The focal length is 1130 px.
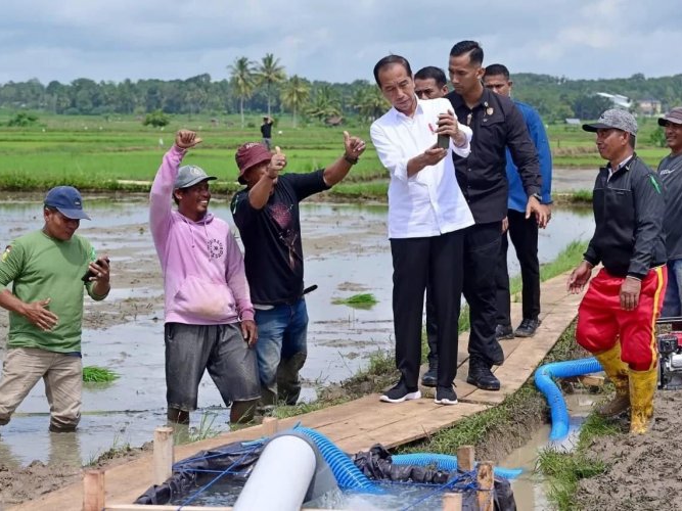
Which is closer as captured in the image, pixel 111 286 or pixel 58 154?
pixel 111 286

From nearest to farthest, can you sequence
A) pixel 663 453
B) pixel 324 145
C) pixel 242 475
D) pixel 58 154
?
pixel 242 475
pixel 663 453
pixel 58 154
pixel 324 145

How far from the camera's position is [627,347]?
5868mm

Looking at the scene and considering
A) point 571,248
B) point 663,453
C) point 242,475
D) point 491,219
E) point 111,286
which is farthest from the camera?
point 571,248

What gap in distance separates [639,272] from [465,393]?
140 cm

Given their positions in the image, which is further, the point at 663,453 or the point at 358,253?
the point at 358,253

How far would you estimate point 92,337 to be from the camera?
34.7ft

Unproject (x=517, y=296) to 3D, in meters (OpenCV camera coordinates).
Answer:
(1.63, 0.38, 10.36)

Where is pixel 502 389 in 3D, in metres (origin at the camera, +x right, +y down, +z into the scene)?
(0.97, 0.81, 6.75)

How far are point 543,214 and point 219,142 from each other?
45.1 m

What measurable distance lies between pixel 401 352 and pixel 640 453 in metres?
1.41

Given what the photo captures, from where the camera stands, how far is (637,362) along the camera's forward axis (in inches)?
229

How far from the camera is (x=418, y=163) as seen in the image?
5810mm

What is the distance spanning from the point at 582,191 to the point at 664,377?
20090 mm

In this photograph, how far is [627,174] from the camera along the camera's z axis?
5.91 metres

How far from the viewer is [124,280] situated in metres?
14.1

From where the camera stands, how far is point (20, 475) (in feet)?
17.5

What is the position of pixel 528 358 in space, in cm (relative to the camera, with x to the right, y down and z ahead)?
(126, 69, 759)

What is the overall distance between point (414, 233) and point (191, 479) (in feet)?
7.21

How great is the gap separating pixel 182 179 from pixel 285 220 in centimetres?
68

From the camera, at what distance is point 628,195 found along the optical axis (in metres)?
5.89

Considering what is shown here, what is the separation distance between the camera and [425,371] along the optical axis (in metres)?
7.27
